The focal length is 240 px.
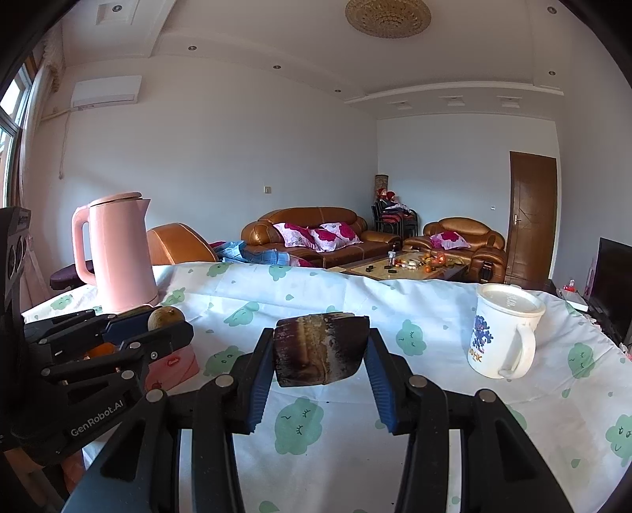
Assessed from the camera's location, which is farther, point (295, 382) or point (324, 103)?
point (324, 103)

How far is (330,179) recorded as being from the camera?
11.877 ft

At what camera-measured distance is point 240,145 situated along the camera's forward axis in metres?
2.515

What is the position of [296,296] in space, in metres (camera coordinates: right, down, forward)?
(-0.039, 0.042, 0.404)

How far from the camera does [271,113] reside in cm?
265.3

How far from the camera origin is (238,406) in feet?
0.221

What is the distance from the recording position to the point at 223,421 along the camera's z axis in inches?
2.29

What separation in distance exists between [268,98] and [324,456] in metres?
3.494

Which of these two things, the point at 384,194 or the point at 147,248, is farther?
the point at 384,194

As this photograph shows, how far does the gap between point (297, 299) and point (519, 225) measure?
13.509ft

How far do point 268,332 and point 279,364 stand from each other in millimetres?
17

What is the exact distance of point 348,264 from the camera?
256.8cm

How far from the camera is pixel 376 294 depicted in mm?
380

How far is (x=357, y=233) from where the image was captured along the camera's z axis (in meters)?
3.553

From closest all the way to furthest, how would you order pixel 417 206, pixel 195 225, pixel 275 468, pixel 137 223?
pixel 275 468 < pixel 137 223 < pixel 195 225 < pixel 417 206

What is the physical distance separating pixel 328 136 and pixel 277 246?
7.290 feet

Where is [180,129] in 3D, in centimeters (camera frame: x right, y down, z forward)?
(-148.5, -152.2, 194.9)

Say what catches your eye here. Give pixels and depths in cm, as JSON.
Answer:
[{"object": "cluttered coffee table", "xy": [411, 264], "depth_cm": 188.5}, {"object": "brown leather sofa", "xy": [316, 217], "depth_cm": 319.1}, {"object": "white lidded mug", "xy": [504, 330], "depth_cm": 20.2}]
